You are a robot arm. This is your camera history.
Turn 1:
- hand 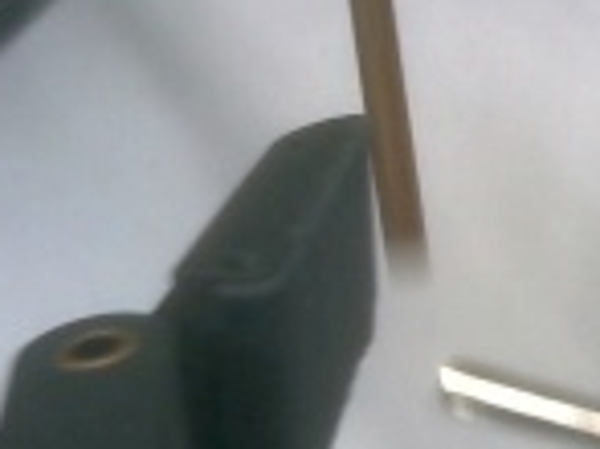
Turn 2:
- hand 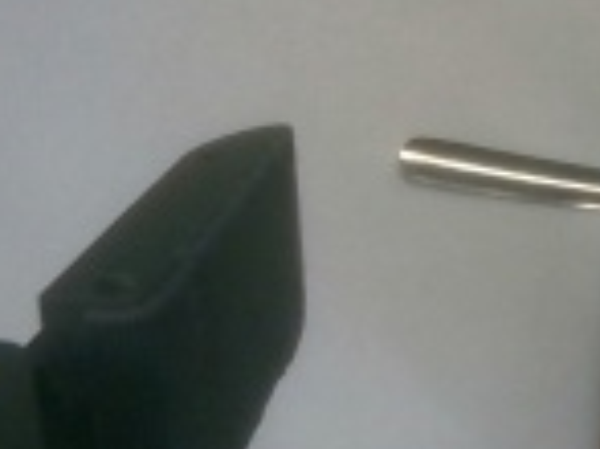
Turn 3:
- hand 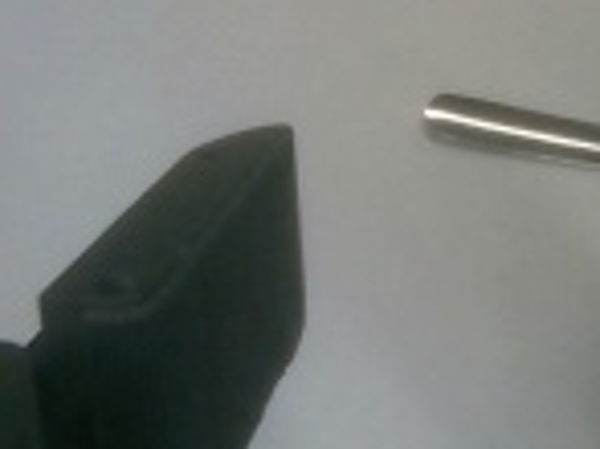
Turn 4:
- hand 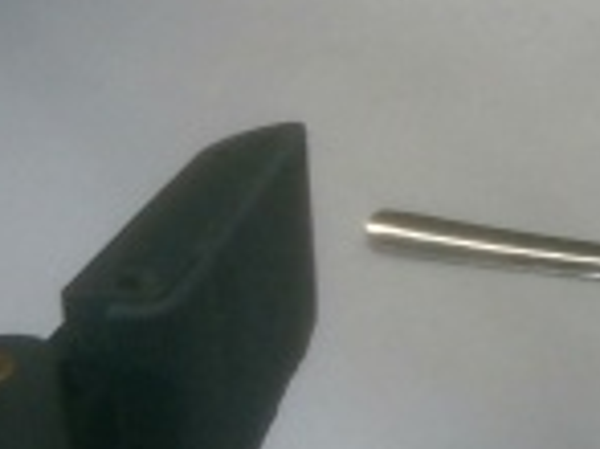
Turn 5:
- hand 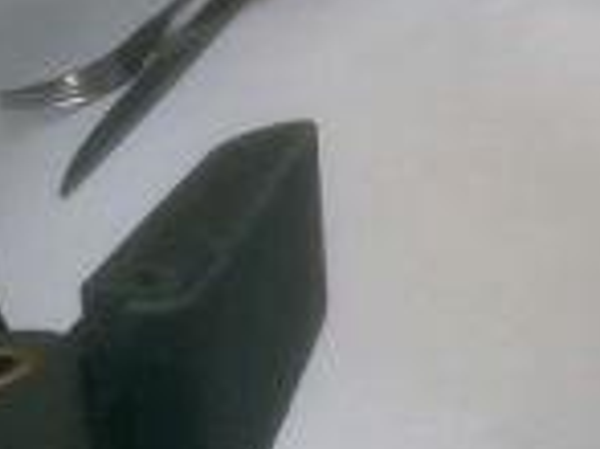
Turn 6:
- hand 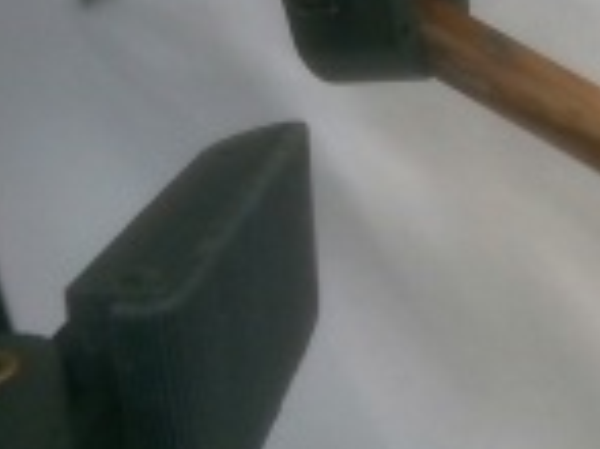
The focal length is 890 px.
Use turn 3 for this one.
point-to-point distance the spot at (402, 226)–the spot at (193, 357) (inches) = 4
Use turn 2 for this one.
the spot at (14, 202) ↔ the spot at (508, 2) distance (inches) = 5
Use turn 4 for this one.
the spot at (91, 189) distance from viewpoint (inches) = 9
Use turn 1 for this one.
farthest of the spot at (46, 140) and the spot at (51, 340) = spot at (46, 140)
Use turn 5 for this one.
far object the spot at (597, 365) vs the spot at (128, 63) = spot at (128, 63)
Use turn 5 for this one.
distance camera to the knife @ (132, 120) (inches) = 13
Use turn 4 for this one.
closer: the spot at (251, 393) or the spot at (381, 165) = spot at (251, 393)
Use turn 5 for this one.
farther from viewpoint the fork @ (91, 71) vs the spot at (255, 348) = fork @ (91, 71)
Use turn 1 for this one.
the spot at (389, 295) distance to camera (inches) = 8
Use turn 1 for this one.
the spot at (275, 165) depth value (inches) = 4
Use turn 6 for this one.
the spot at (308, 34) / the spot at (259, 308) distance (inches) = 4
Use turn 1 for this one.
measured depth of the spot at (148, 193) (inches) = 10
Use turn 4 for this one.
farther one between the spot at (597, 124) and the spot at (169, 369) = spot at (597, 124)
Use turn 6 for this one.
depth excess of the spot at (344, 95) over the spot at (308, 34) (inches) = 3
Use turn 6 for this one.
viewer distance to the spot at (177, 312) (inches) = 3
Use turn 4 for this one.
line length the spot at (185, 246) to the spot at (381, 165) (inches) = 5
